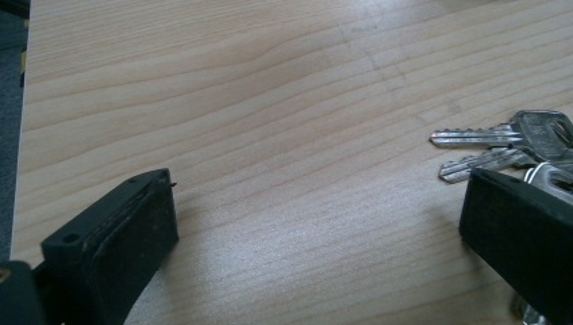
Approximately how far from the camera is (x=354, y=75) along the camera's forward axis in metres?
0.125

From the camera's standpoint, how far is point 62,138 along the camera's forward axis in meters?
0.113

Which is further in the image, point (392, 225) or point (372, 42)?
point (372, 42)

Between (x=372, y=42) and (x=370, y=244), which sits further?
(x=372, y=42)

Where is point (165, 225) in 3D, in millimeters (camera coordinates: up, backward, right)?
(-17, -79, -33)

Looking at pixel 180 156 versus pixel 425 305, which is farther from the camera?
pixel 180 156

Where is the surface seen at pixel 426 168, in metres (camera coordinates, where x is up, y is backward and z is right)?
(-0.002, -0.106, 0.050)

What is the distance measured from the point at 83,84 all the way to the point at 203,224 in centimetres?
8.5

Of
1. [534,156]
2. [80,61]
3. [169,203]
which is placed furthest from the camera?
[80,61]

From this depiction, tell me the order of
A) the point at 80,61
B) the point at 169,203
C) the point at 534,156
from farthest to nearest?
the point at 80,61 → the point at 534,156 → the point at 169,203

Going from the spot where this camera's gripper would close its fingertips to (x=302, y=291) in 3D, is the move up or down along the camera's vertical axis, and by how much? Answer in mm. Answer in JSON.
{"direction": "down", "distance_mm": 31}

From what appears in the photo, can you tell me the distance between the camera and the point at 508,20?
0.139m

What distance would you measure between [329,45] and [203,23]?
61 millimetres

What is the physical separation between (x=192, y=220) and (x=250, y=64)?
0.071 metres

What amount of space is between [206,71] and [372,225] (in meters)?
0.092

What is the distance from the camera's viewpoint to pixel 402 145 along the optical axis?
0.360 ft

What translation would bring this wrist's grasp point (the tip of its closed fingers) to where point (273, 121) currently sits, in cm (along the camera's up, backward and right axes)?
(2.4, -0.2, -1.5)

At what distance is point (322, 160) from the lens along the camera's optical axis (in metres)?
0.107

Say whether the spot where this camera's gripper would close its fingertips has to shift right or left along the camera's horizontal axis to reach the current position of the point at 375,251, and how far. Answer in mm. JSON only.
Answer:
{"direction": "right", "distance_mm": 19}

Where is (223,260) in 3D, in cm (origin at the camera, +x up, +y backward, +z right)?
(-3.1, -9.2, -2.0)

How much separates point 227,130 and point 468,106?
0.097 meters

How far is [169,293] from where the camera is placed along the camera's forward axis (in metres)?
0.088

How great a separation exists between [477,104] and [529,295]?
0.255ft

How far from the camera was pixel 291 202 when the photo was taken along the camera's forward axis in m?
0.101

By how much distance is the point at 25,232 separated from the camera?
97 mm

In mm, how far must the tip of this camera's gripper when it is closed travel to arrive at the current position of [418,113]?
51

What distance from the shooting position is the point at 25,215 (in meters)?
0.099
